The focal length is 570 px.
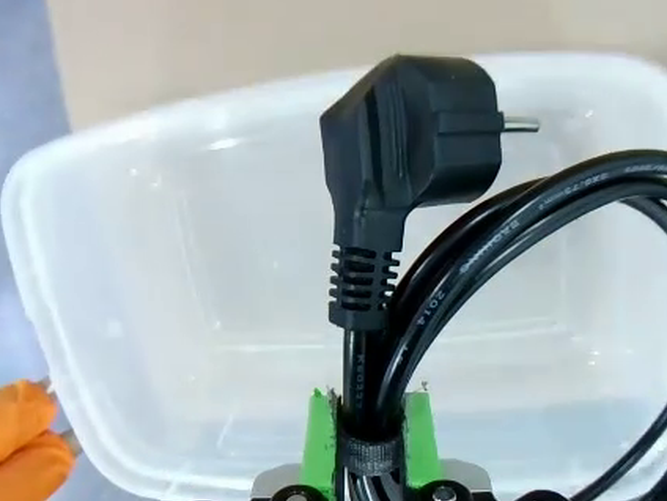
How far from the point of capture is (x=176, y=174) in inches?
13.83

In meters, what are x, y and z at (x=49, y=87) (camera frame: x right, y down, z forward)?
(-0.757, -0.438, 1.352)

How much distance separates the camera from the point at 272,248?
35.3 centimetres

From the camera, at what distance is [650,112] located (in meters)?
0.20

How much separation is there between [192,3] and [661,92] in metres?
0.27

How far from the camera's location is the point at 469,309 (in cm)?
33.7

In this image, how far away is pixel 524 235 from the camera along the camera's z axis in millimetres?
135

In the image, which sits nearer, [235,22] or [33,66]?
[235,22]

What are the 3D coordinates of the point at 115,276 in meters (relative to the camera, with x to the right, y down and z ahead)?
(-0.138, 0.015, 0.343)

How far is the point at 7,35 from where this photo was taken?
4.339 feet

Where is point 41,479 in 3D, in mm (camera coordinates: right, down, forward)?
(-710, 534, 1170)

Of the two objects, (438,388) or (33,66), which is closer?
(438,388)

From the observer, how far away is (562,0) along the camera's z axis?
278 mm

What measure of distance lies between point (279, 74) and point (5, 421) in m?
1.23

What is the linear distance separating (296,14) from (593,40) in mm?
170

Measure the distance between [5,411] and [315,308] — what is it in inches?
46.27

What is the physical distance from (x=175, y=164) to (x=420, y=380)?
20.7 cm

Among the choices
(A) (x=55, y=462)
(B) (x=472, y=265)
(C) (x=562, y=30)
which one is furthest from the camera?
(A) (x=55, y=462)

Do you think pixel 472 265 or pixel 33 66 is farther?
pixel 33 66

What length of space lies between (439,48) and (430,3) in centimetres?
2.6

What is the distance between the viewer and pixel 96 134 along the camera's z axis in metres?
0.25

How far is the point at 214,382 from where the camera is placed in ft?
1.26

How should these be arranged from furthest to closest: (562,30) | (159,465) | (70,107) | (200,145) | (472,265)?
(70,107), (200,145), (159,465), (562,30), (472,265)
